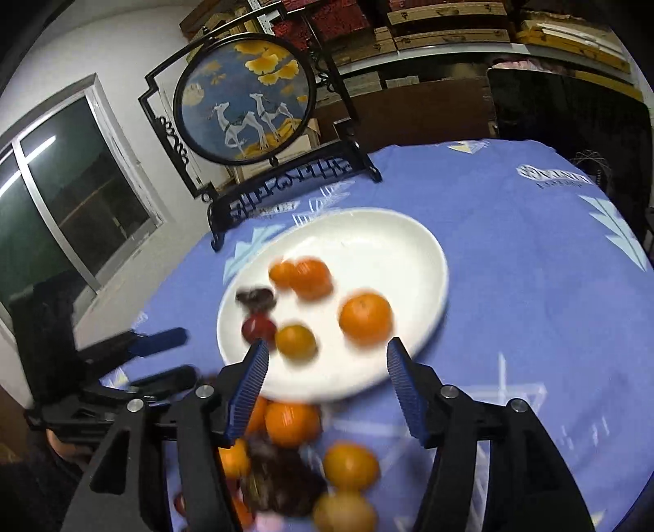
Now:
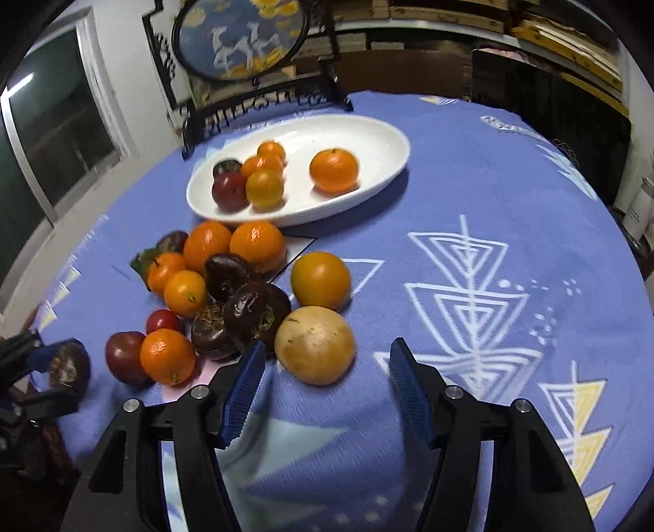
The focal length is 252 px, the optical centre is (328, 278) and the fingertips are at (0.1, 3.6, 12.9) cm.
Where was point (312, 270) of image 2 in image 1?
[342, 464]
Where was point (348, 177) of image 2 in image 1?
[381, 327]
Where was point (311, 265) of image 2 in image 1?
[341, 459]
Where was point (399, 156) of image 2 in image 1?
[436, 285]
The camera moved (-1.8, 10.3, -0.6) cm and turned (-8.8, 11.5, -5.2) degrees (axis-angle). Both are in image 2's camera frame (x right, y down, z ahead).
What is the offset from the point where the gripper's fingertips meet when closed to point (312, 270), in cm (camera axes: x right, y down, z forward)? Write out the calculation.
Same point in image 1: (342, 464)
Lens distortion: too large to triangulate
Depth ~ 14.5 cm
Right of the camera = (x - centre x) * depth / focal length = (312 - 328) * 14.5 / 252 = -0.9 cm
Down from the camera = (y - centre y) * depth / focal length = (270 - 278) * 14.5 / 252 = -0.5 cm
Offset = (right, down, depth) - fingertips = (-0.9, -0.5, 14.5) - (0.1, 3.6, 12.9) = (-1.0, -4.1, 1.6) cm
Would the fingertips close on that exact spot? no
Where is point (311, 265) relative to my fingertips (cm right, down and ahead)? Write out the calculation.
Same point in image 1: (341, 459)
Lens distortion: too large to triangulate
Depth ~ 14.7 cm
Right of the camera = (x - centre x) * depth / focal length = (311 - 328) * 14.7 / 252 = -1.0 cm
Down from the camera = (y - centre y) * depth / focal length = (265 - 278) * 14.7 / 252 = -0.8 cm
Offset = (right, down, depth) - fingertips = (-1.0, -0.8, 14.7) - (0.1, 3.6, 12.9) = (-1.1, -4.4, 1.8) cm
Would the fingertips close on that exact spot? no
